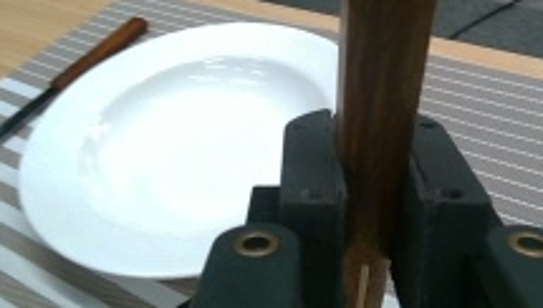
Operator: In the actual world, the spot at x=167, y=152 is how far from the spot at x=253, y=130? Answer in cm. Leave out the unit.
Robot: 5.5
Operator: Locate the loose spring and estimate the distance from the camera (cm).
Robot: Not found
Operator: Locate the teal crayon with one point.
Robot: No teal crayon in this image
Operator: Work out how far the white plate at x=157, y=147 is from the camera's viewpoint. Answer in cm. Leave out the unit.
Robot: 35.5
